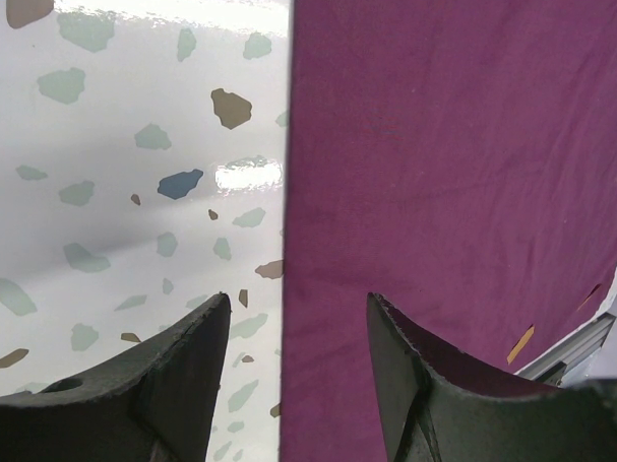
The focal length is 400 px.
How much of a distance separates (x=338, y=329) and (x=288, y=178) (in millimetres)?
118

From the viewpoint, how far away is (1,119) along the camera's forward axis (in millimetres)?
127

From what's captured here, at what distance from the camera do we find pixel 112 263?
0.541 ft

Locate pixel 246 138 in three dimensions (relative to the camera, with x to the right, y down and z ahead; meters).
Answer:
(-0.027, -0.041, 0.177)

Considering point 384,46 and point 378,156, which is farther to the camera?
point 378,156

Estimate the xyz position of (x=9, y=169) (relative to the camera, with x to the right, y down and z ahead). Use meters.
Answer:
(-0.099, -0.021, 0.133)

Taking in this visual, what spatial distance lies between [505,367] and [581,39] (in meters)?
0.381

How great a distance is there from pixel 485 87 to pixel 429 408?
0.239 m

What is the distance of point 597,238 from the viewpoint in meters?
0.504

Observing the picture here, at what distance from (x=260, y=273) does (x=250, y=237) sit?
0.024 metres

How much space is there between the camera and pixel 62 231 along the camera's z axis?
150mm

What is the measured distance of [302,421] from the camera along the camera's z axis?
0.285 metres

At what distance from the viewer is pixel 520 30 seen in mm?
250

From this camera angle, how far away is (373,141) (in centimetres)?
21.5

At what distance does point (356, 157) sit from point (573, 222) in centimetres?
35.5

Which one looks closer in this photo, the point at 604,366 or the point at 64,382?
the point at 64,382

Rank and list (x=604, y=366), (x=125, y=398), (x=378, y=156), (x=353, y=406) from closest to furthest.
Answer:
(x=125, y=398) → (x=378, y=156) → (x=353, y=406) → (x=604, y=366)

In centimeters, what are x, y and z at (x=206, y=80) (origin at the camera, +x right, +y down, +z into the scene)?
(-4.0, -5.9, 15.7)

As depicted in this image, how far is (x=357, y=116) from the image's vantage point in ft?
0.662

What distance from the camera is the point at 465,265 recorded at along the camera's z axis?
1.079 feet

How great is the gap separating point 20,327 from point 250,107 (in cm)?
12.6

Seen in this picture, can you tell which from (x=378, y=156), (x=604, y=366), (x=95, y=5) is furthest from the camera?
(x=604, y=366)

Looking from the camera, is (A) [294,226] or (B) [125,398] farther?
(A) [294,226]
